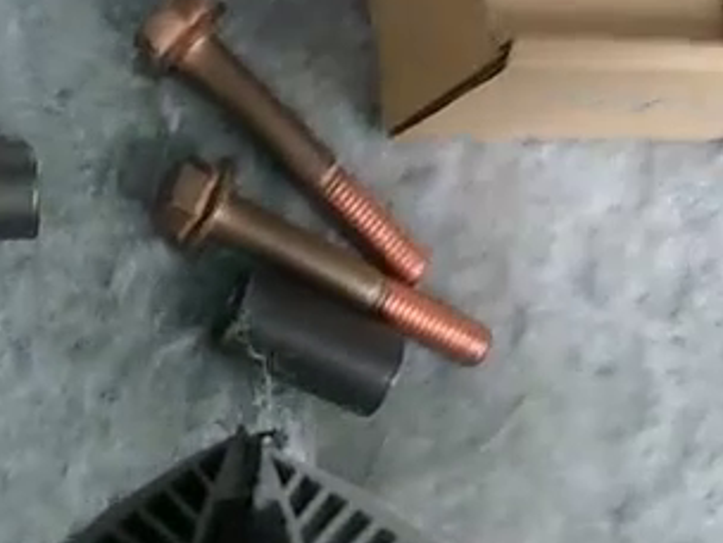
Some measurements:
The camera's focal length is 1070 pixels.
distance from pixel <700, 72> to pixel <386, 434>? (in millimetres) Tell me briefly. Best guess: 91 mm.
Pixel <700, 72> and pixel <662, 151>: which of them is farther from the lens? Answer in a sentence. Pixel <662, 151> is further.
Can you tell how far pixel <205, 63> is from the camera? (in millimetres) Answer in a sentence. I'd say 205 mm.
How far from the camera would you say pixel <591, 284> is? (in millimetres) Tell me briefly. Somewhere near 241 mm.
